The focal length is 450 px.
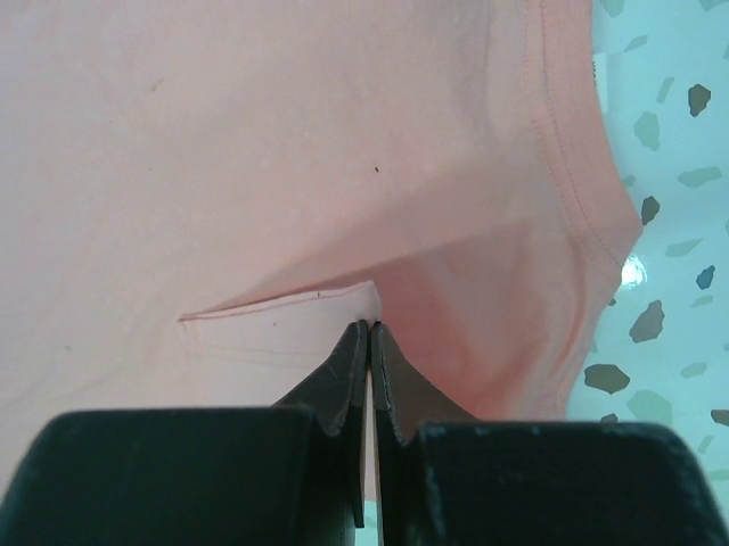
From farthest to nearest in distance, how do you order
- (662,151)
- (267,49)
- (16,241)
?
(16,241), (267,49), (662,151)

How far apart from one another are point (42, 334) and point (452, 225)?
0.287 metres

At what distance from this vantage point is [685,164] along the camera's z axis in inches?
7.66

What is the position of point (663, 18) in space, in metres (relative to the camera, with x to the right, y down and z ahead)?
(0.120, -0.109, 0.184)

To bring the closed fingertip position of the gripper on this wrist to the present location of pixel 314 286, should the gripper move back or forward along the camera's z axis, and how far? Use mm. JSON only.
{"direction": "forward", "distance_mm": 100}

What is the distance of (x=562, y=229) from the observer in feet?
0.698

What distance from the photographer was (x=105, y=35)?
0.242 m

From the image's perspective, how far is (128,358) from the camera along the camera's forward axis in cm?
29.3

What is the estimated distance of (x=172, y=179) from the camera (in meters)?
0.253

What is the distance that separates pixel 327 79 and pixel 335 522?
8.16 inches

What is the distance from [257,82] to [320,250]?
0.092 metres

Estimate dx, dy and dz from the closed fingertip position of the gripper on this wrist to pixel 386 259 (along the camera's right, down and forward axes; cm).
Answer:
(0.8, -2.8, 8.7)

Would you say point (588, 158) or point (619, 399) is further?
point (619, 399)

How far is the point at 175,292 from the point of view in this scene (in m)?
0.271

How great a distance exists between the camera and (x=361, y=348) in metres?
0.119

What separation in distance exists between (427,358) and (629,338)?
0.330 ft

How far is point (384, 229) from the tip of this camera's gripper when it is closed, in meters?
0.094

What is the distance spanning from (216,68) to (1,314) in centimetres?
23.6

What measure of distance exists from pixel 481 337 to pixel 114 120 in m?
0.238

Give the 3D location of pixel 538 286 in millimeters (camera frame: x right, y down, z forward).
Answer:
(82, 3, 222)

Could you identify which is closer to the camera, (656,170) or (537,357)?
(656,170)

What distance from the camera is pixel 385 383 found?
9.3cm

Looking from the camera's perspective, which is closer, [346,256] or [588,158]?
[588,158]

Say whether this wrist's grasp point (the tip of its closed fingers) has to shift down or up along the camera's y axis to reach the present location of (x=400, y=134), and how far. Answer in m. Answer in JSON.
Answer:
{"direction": "up", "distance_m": 0.089}

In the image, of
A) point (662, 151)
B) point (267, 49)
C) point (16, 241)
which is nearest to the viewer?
point (662, 151)

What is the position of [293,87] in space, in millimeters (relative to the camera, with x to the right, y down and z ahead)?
(-41, -98, 225)

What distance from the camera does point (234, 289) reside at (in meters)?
0.261
